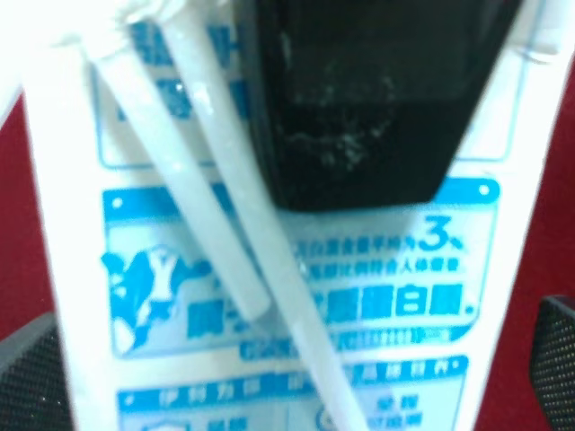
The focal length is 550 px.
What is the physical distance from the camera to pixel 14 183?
0.460 metres

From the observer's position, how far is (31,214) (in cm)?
44.5

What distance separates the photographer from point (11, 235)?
0.443m

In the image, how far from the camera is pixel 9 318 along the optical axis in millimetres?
418

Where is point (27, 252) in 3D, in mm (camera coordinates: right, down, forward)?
(-206, 28, 433)

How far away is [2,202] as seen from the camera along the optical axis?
45.7cm

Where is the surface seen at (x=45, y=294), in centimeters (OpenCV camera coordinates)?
(-18.4, 5.9, 41.6)

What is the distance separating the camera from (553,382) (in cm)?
11.4

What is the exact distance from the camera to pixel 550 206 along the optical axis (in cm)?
33.3

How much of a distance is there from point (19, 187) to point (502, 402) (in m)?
0.394

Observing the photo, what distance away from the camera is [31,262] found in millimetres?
429

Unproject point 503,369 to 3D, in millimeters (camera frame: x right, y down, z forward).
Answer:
(121, 86, 313)

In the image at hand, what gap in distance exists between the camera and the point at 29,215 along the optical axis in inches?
17.53
